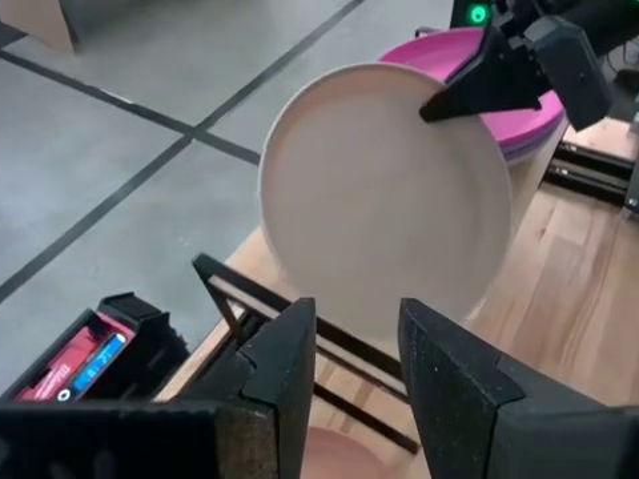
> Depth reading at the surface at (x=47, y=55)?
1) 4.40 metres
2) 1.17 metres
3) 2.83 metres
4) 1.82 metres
3
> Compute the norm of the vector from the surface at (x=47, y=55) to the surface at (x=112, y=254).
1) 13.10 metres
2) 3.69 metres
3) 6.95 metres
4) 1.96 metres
4
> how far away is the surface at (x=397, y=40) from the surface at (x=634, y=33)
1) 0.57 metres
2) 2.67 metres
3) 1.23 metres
2
